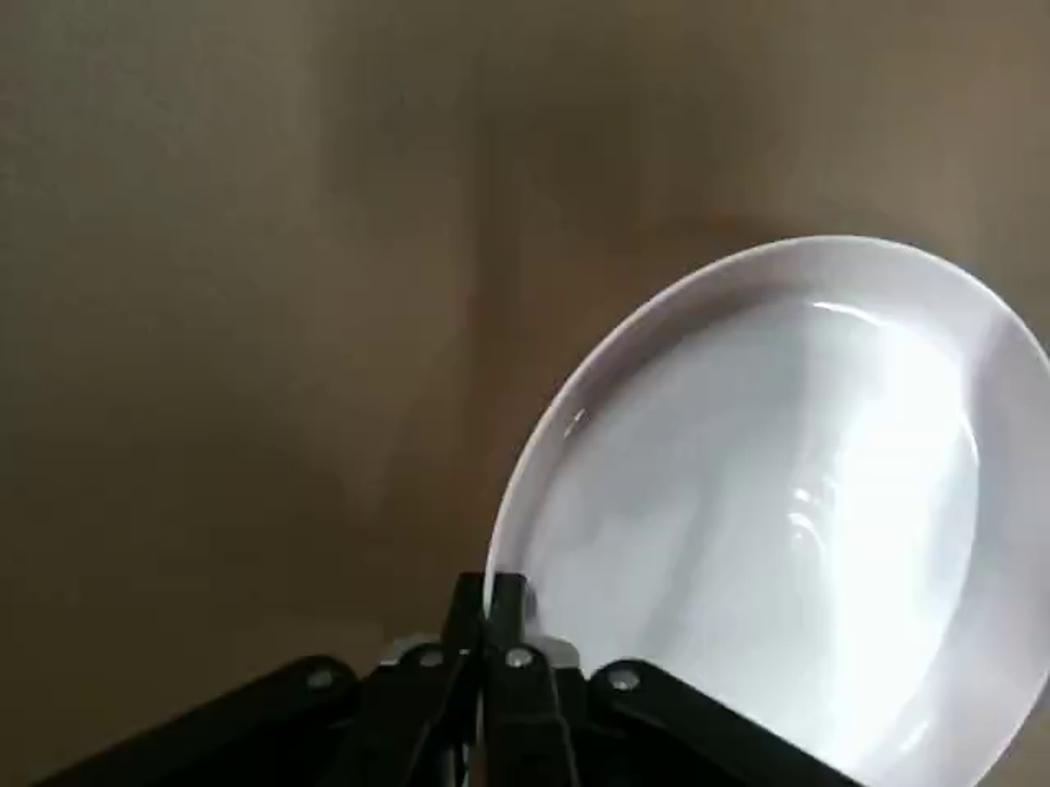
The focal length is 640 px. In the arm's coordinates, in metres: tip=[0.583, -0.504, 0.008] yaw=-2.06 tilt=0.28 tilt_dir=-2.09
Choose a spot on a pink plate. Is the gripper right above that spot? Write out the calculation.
Pink plate: pixel (771, 494)
Where the gripper would land: (488, 596)
Error right in the picture ≈ 0.079 m
Error up in the picture ≈ 0.023 m
Picture right, in the arm's axes = (cos(yaw), sin(yaw)) = (cos(-2.06), sin(-2.06)) = (-0.470, -0.883)
Picture up, in the arm's axes = (-sin(yaw), cos(yaw)) = (0.883, -0.470)
Move = error right × picture right + error up × picture up = 0.079 × (-0.470, -0.883) + 0.023 × (0.883, -0.470) = (-0.017, -0.081) m
New position = tip + move = (0.583, -0.504) + (-0.017, -0.081) = (0.566, -0.585) m
Distance to move = √((-0.017)² + (-0.081)²) = 0.083 m
Lined up (within 0.02 m)? 0.083 ≥ 0.02, so no
